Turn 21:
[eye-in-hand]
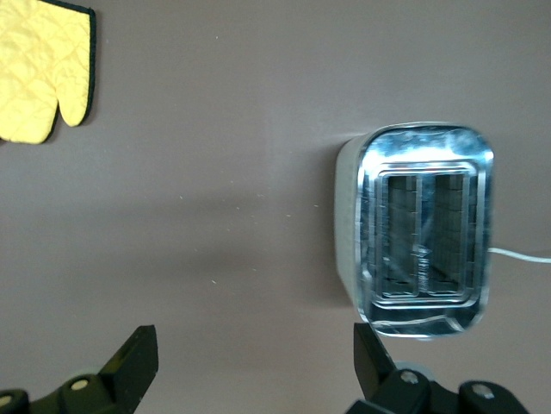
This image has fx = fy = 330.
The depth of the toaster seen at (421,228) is 37.7 centimetres.
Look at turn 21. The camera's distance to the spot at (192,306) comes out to 58.0 centimetres.
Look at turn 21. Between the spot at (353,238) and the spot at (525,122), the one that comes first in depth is the spot at (353,238).
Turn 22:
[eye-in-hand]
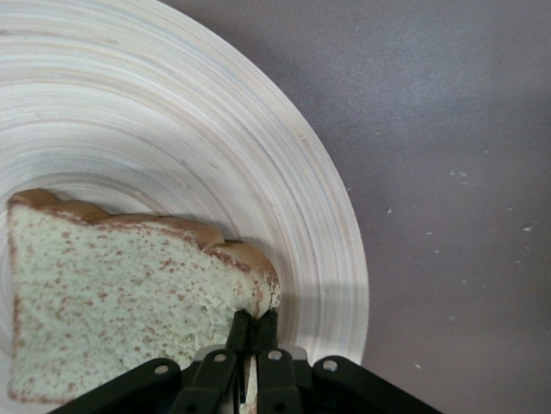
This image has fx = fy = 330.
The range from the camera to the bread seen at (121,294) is 16.7 centimetres.
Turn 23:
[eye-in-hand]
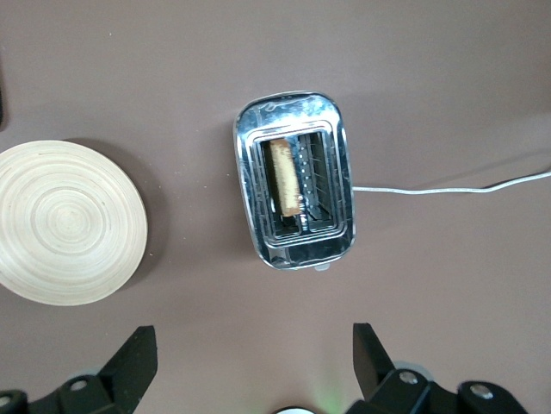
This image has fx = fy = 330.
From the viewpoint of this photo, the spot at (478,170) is 67.4 centimetres away.
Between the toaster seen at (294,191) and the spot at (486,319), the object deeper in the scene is the spot at (486,319).
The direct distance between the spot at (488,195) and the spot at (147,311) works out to 74.3 centimetres.
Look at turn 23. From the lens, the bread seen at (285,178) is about 46.5 centimetres away.
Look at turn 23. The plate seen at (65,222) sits 60.4 centimetres from the camera.
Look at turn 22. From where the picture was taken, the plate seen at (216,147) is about 15.4 centimetres away.
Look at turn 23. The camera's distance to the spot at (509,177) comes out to 68.3 centimetres.
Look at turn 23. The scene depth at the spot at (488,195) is 68.7 centimetres.
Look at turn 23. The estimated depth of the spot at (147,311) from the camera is 67.8 centimetres.
